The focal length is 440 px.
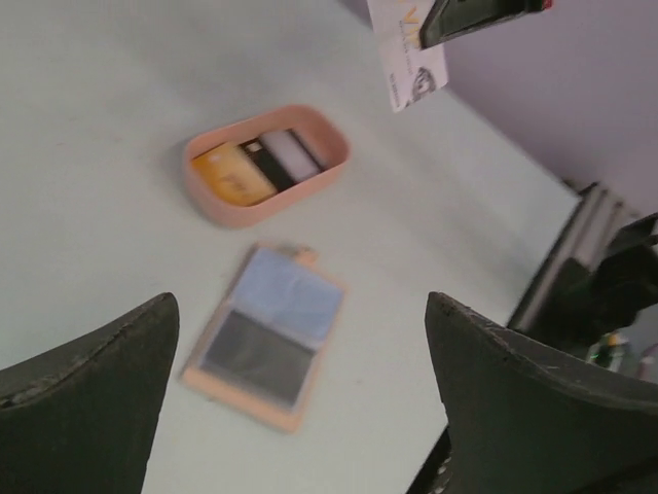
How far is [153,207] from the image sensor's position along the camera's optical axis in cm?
42.7

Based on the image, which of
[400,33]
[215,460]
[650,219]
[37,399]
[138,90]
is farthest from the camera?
[138,90]

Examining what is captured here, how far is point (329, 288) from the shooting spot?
0.445 m

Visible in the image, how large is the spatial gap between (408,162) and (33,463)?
578mm

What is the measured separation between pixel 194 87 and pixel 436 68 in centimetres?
32.6

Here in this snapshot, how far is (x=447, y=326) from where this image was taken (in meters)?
0.126

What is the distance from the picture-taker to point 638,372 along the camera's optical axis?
1.784ft

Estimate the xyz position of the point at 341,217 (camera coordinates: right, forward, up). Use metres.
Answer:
(0.014, 0.508, 0.033)

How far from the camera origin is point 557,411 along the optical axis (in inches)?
2.86

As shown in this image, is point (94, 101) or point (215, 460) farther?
point (94, 101)

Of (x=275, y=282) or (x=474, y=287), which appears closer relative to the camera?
(x=275, y=282)

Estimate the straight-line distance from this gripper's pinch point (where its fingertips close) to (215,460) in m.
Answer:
0.246

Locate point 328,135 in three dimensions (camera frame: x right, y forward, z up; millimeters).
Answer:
(-1, 525, 132)

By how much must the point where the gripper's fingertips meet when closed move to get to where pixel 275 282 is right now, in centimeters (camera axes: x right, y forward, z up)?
(-4.3, 27.4, -1.6)

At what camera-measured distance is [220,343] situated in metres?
0.373

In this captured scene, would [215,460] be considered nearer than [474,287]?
Yes

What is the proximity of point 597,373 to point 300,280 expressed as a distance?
0.359 meters

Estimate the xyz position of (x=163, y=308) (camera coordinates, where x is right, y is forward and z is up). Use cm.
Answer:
(-5.0, 13.0, -1.8)

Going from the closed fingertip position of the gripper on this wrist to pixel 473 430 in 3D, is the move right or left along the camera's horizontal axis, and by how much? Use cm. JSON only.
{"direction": "right", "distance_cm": 4.4}

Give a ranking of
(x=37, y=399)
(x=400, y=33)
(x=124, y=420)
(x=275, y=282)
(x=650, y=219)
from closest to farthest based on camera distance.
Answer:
(x=37, y=399), (x=124, y=420), (x=400, y=33), (x=275, y=282), (x=650, y=219)

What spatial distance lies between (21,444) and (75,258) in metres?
0.355

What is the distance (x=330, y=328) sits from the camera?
0.424m

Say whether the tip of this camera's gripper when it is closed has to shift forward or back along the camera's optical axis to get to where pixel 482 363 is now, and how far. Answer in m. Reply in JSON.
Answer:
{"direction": "back", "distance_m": 0.047}

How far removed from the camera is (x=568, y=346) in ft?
1.691

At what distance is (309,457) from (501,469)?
0.299 m

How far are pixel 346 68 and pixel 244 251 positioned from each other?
377mm

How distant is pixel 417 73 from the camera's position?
32.1 centimetres
